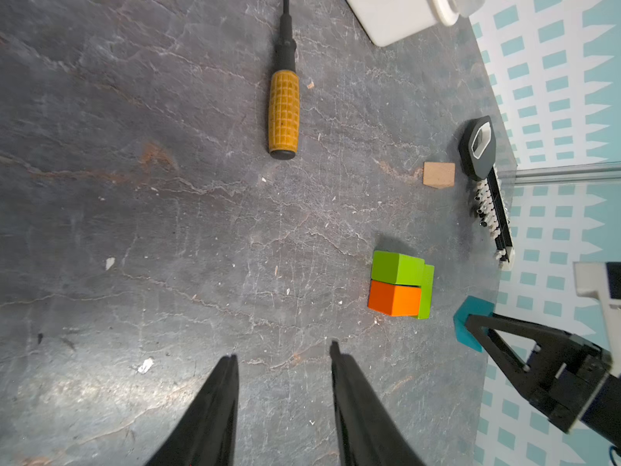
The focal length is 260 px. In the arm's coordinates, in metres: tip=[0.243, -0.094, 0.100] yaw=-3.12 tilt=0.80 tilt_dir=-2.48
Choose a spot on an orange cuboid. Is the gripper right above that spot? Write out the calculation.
Orange cuboid: pixel (393, 299)
Where the gripper would land: (191, 309)
Offset right in the picture ≈ 0.194 m
Offset up in the picture ≈ -0.023 m, ignoring height (the point only appears above the landing spot because of the viewpoint)
Picture right, in the arm's axes = (cos(yaw), sin(yaw)) = (cos(-3.12), sin(-3.12)) = (-1.000, -0.022)
Picture up, in the arm's axes = (-sin(yaw), cos(yaw)) = (0.022, -1.000)
Move = offset right × picture right + offset up × picture up = 0.194 × (-1.000, -0.022) + (-0.023) × (0.022, -1.000) = (-0.195, 0.019) m
New position = tip + move = (0.243, -0.094) + (-0.195, 0.019) = (0.048, -0.075) m
Length of the move = √((-0.195)² + 0.019²) = 0.196 m
Lined up (within 0.02 m)? 0.196 ≥ 0.02, so no
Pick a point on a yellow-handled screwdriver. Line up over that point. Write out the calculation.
Yellow-handled screwdriver: pixel (284, 81)
Where the gripper would land: (191, 309)
Offset right in the picture ≈ 0.058 m
Offset up in the picture ≈ 0.143 m
Picture right, in the arm's axes = (cos(yaw), sin(yaw)) = (cos(-3.12), sin(-3.12)) = (-1.000, -0.022)
Picture up, in the arm's axes = (-sin(yaw), cos(yaw)) = (0.022, -1.000)
Move = offset right × picture right + offset up × picture up = 0.058 × (-1.000, -0.022) + 0.143 × (0.022, -1.000) = (-0.055, -0.144) m
New position = tip + move = (0.243, -0.094) + (-0.055, -0.144) = (0.188, -0.238) m
Length of the move = √((-0.055)² + (-0.144)²) = 0.154 m
Lined up before moving (within 0.02 m)? 0.154 ≥ 0.02, so no
